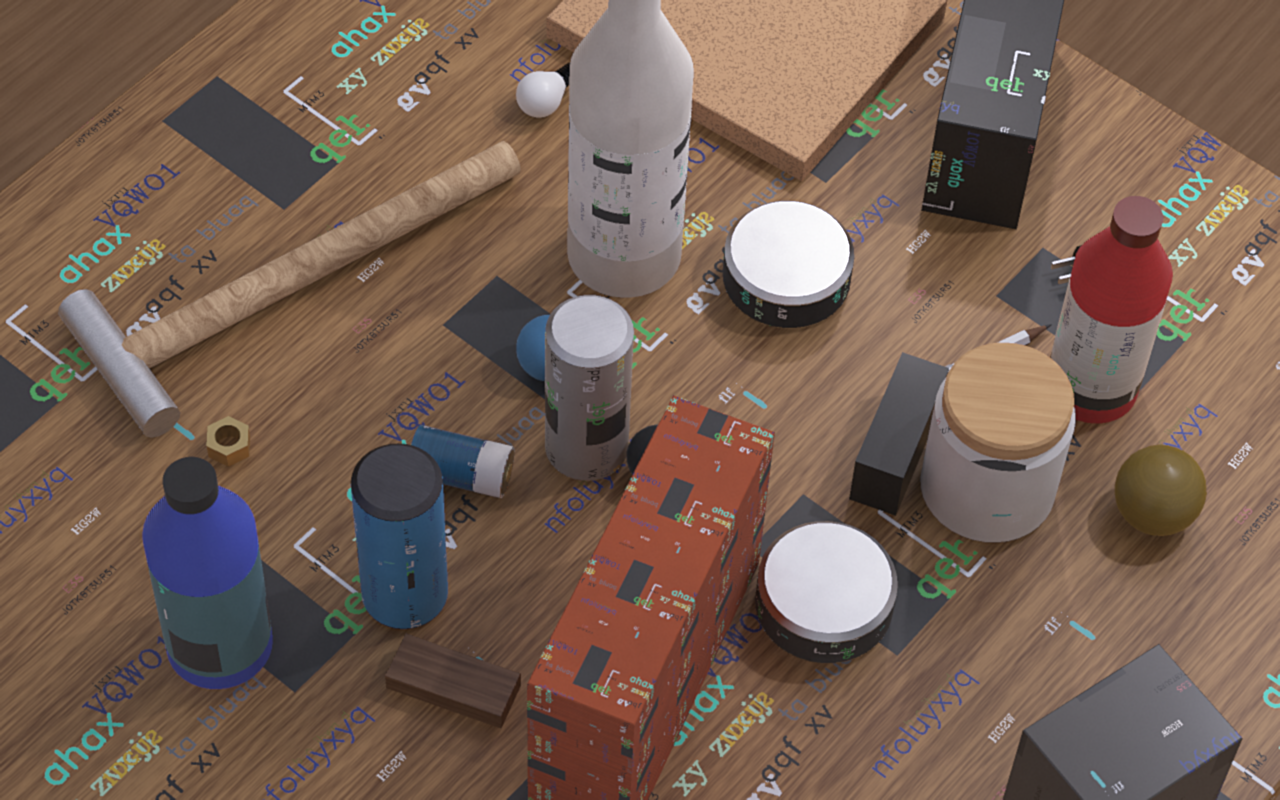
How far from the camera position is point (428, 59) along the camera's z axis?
2.053 meters

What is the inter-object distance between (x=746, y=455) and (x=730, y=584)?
9.4 cm

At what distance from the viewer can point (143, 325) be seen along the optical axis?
1.921 metres

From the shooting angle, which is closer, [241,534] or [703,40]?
[241,534]

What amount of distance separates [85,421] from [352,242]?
209 mm

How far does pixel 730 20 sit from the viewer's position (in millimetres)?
2052

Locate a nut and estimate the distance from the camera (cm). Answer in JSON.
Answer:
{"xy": [224, 431], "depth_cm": 186.9}

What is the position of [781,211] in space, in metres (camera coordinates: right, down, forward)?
(0.093, -0.124, 1.943)

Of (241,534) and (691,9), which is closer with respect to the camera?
(241,534)

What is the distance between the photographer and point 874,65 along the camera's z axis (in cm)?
203.3

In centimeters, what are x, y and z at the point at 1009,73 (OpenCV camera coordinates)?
(24.2, -21.4, 193.4)

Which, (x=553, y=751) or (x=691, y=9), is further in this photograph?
(x=691, y=9)

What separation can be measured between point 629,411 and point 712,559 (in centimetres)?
19.7

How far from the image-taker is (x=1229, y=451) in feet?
6.200

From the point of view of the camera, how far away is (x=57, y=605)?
1803 millimetres

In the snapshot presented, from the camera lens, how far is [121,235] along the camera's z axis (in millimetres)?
1961

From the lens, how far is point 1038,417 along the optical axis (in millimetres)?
1770

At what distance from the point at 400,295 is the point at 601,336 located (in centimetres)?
22.5

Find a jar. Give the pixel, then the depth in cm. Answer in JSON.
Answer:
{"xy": [998, 442], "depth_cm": 175.9}
